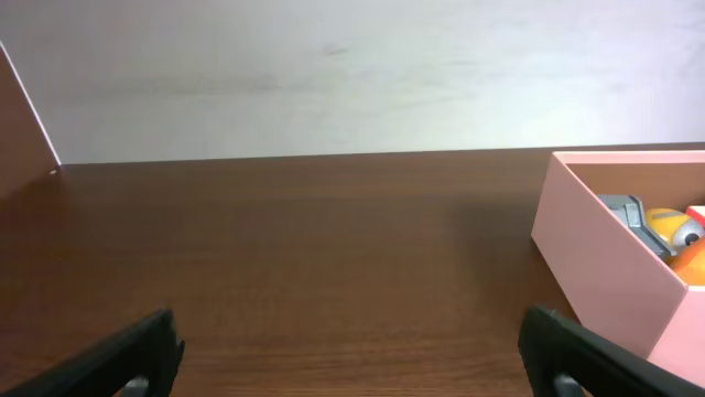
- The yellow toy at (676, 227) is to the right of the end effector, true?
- yes
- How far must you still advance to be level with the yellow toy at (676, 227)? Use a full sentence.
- The approach-axis offset between the TCP and the yellow toy at (676, 227) is 20.2cm.
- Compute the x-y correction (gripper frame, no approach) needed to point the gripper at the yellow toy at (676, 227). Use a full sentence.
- Aligning the claw with the yellow toy at (676, 227) in the gripper's own frame takes 28.7cm to the right and 8.9cm down.
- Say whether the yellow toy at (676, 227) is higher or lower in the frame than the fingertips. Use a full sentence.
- The yellow toy at (676, 227) is higher in the frame.
